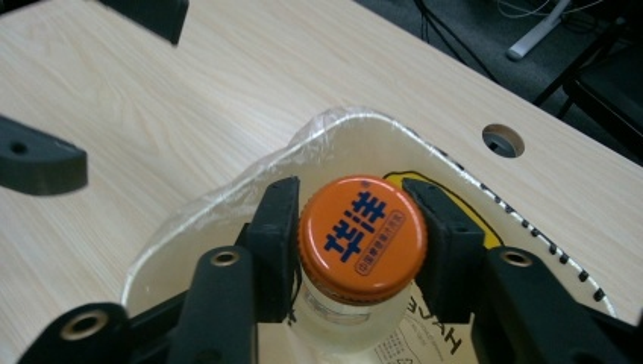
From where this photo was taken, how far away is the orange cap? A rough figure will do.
8 cm.
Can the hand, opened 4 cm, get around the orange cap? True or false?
True.
